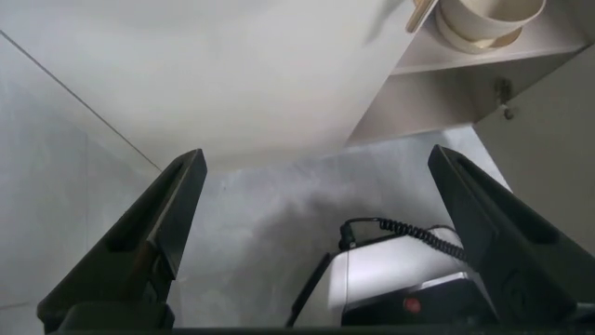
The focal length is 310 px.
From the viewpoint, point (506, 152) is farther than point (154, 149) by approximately 21.4 cm.
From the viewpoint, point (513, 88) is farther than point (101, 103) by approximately 31.3 cm.
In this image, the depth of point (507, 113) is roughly 68.8 cm.
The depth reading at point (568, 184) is 60.8 cm.
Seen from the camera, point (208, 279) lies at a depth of 73.6 cm.
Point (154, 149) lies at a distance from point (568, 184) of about 79.8 cm.
